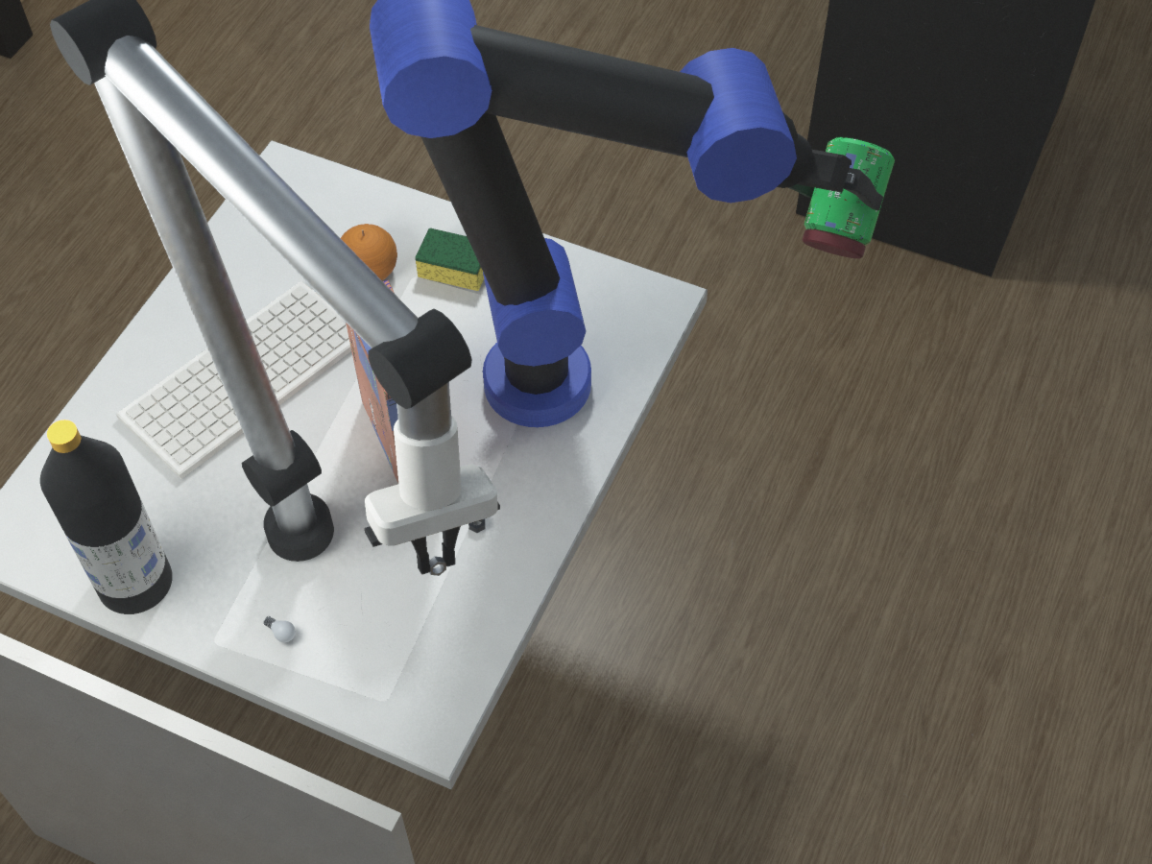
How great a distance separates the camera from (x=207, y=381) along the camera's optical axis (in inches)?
78.98

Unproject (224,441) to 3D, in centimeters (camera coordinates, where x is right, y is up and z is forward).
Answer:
(-43.4, -1.1, 195.7)

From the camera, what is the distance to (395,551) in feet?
6.172

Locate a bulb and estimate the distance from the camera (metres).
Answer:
(280, 629), 1.797 metres

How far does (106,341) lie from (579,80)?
159.8 cm

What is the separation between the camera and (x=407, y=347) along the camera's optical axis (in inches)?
52.13

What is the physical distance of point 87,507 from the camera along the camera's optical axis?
164.5cm

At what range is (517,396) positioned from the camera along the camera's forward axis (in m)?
1.963

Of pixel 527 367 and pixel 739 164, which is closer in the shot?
pixel 739 164

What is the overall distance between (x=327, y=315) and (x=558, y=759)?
795 millimetres

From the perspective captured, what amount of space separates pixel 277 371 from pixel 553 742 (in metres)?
0.772

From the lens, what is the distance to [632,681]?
8.150ft

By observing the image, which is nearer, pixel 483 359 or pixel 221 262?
pixel 221 262

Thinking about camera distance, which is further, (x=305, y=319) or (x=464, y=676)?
(x=305, y=319)

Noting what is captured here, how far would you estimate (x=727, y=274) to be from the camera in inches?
116.03

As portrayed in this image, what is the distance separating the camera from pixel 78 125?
3176 millimetres

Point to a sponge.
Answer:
(448,260)

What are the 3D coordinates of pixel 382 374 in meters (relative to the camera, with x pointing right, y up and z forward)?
(-0.165, 0.049, 1.350)

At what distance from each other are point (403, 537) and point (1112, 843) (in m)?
1.407
